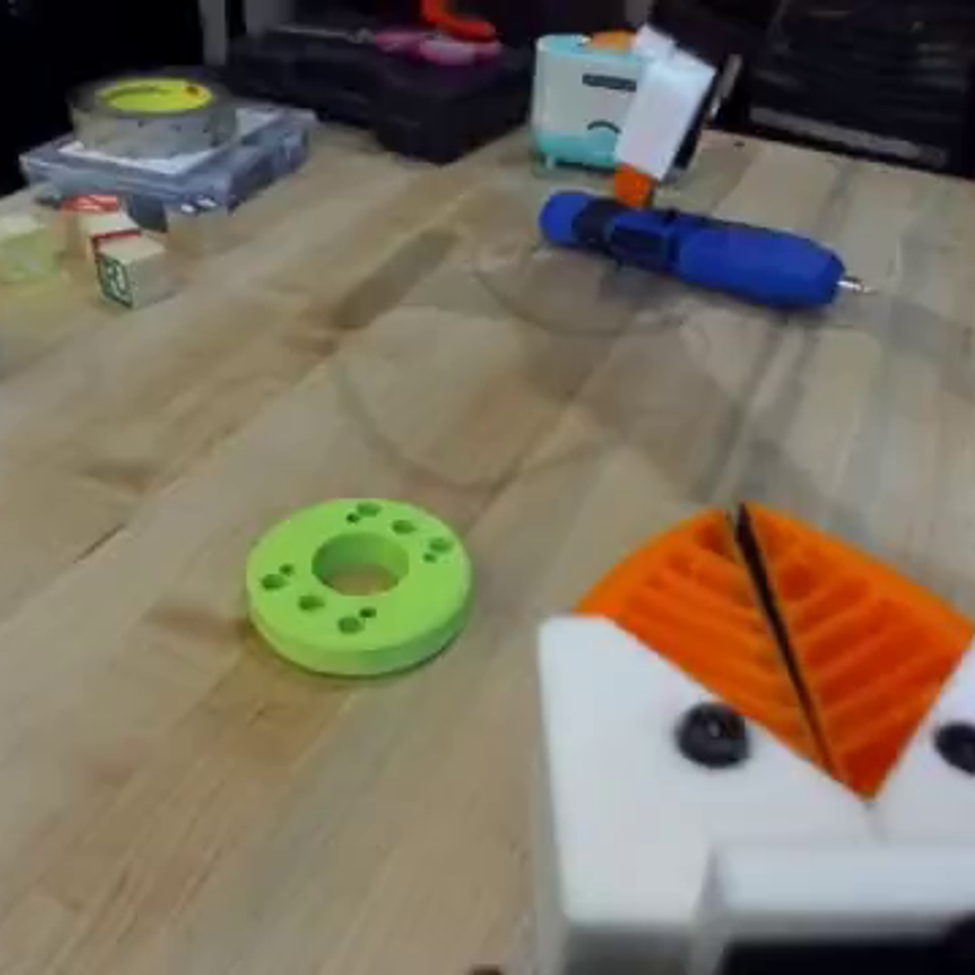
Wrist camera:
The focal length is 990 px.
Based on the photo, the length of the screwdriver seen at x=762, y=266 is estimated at 22.5 cm.
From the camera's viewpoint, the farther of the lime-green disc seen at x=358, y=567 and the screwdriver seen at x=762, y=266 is the screwdriver.
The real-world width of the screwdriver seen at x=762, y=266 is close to 4.2 cm.
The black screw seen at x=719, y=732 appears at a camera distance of 11.3 cm.
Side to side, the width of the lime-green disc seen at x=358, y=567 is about 8.5 cm.
